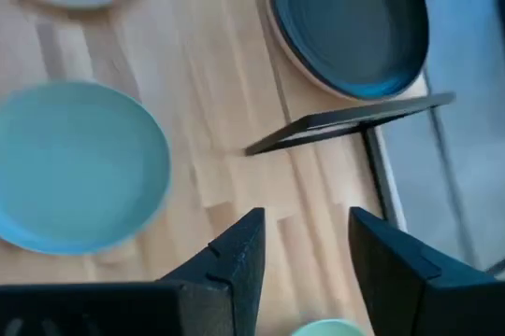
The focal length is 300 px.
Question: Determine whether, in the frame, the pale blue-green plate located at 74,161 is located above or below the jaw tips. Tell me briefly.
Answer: The pale blue-green plate located at 74,161 appears above the jaw tips in the frame.

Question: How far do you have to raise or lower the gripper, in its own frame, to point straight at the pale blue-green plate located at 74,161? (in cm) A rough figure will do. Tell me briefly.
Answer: Move the gripper 6 centimetres down.

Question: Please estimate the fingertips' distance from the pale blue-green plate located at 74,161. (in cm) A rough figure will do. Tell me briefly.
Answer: My estimate: 33 centimetres.

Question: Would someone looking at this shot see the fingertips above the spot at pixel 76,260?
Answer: Yes.

